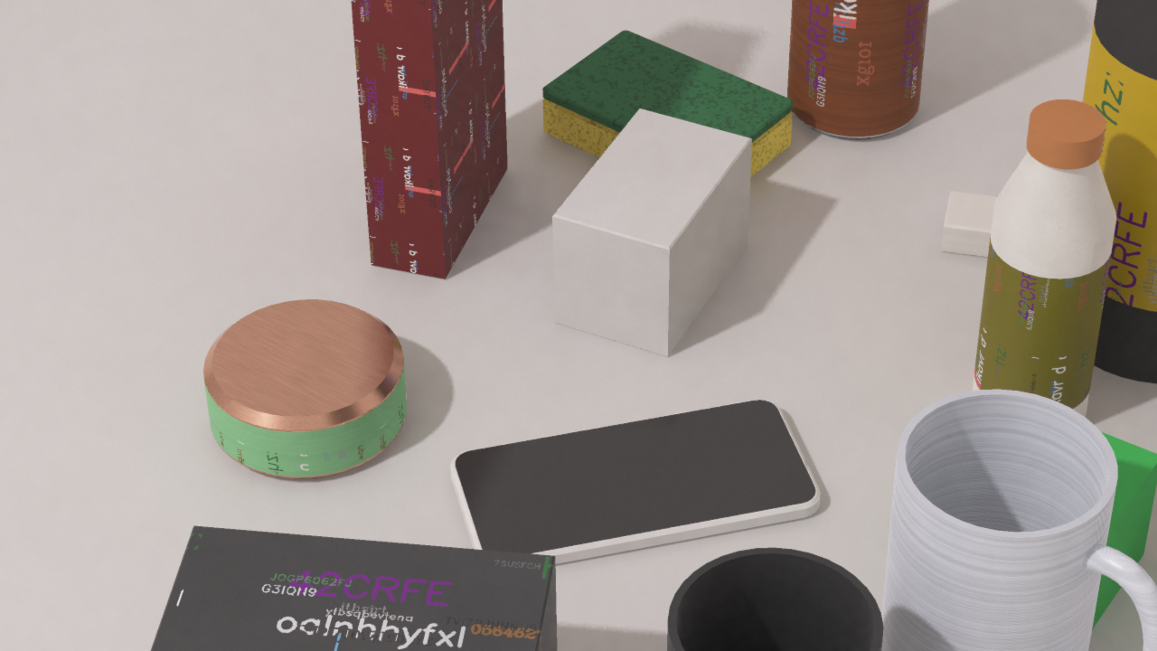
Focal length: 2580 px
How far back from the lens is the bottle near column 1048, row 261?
104.1 centimeters
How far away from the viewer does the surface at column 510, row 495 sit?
106.9 centimeters
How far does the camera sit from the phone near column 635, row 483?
107.3 centimeters
